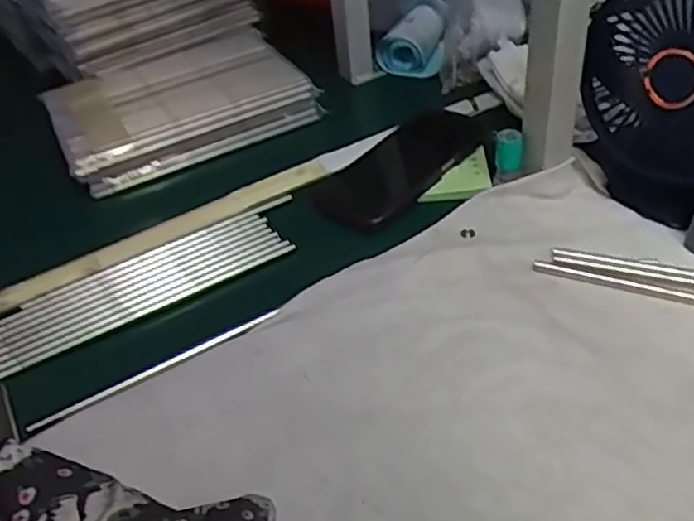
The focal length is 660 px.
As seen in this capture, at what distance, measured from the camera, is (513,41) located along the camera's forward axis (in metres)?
0.749

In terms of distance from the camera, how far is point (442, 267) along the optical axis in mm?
513

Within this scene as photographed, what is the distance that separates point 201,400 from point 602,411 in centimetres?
25.6

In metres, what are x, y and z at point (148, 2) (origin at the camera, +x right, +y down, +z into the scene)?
(-0.236, -0.308, 0.795)

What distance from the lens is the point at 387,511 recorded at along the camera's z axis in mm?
368

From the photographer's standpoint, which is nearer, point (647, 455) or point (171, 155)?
point (647, 455)

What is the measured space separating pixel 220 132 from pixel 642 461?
0.482 metres

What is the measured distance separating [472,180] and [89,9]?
505mm

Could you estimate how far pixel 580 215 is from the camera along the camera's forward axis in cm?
53.7

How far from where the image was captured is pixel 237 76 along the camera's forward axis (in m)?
0.731

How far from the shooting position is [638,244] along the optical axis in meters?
0.507

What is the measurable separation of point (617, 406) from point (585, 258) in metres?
0.134

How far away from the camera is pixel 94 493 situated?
1.104 ft

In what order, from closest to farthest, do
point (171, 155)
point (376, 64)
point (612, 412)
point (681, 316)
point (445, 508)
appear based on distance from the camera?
1. point (445, 508)
2. point (612, 412)
3. point (681, 316)
4. point (171, 155)
5. point (376, 64)

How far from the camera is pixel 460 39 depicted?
72.1cm

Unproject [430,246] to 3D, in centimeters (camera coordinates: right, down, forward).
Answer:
(6.6, -1.1, 53.0)

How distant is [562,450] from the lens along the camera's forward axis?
0.392m

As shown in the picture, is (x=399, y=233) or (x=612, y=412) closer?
(x=612, y=412)

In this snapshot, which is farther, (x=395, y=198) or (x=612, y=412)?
(x=395, y=198)

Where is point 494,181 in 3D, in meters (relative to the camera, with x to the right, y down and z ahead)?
(0.127, -0.067, 0.569)

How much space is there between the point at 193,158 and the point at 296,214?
0.161m

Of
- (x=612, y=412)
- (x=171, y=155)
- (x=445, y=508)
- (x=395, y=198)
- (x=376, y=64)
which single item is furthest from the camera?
(x=376, y=64)

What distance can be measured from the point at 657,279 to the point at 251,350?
0.296 m
